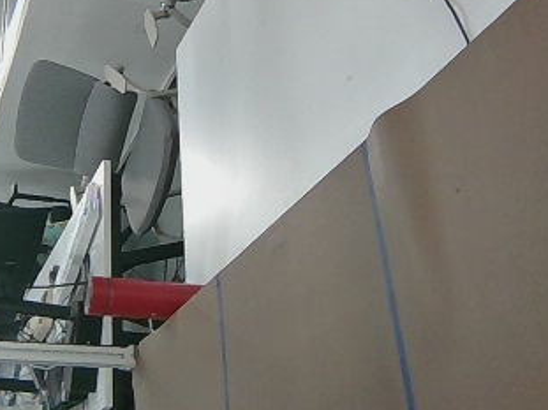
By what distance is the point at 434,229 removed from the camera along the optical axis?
2.389 feet

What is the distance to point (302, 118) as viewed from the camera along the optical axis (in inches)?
47.57

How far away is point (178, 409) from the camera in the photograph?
4.100 ft

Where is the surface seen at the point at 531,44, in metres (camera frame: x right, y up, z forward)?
(0.200, 0.125, 0.637)

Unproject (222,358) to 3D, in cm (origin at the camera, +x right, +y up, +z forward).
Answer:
(-7.0, -20.6, 112.0)

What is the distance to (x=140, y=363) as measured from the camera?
1.444 meters

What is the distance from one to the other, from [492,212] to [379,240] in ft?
0.531

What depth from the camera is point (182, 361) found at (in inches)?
49.45

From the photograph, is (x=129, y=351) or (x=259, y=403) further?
(x=129, y=351)

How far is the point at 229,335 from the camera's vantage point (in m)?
1.109

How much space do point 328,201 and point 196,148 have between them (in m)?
0.752

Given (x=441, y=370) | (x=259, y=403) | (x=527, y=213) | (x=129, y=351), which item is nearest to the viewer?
(x=527, y=213)

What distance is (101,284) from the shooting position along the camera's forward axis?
134.3 cm

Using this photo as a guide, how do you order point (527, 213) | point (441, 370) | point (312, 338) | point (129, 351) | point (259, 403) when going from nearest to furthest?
point (527, 213), point (441, 370), point (312, 338), point (259, 403), point (129, 351)

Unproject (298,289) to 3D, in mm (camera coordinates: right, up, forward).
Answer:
(28, -96, 945)

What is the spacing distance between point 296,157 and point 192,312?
0.923ft

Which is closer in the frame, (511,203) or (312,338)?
(511,203)

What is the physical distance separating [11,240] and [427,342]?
166.9 centimetres

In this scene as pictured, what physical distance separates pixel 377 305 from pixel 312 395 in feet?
0.508

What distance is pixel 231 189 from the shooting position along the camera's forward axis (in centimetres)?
142.4

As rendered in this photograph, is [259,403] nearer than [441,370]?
No

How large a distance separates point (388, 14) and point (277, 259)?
13.34 inches

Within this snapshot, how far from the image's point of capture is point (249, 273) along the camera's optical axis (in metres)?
1.069
